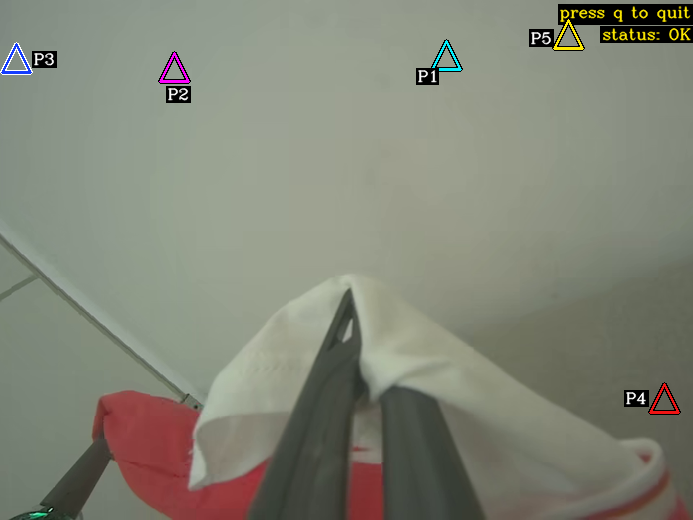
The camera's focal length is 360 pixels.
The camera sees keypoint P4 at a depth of 26 cm.
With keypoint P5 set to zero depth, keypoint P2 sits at 16 cm.
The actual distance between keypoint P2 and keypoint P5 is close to 48 cm.
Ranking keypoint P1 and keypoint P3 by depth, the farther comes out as keypoint P3.
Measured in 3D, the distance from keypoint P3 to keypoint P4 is 93 cm.
